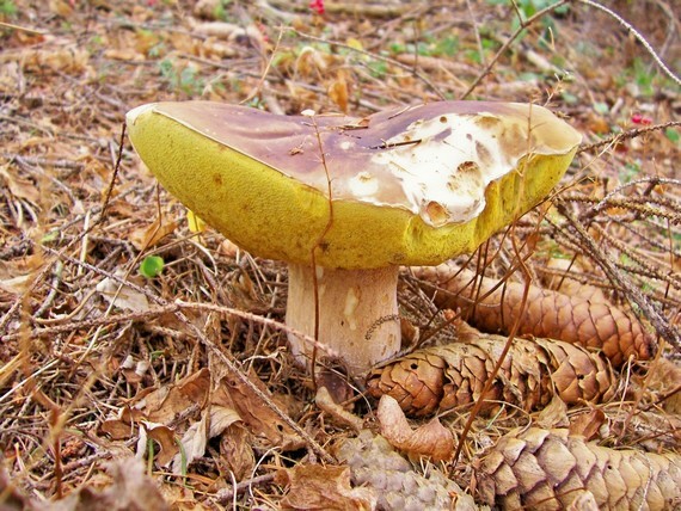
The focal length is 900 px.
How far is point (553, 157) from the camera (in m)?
0.379
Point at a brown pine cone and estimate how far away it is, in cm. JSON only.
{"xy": [510, 383], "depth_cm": 41.2}
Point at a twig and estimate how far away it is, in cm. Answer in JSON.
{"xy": [376, 57], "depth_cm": 60.8}
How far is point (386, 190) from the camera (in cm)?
34.0
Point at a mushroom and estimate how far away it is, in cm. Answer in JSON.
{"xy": [353, 195], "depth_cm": 33.6}
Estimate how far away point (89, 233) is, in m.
0.490
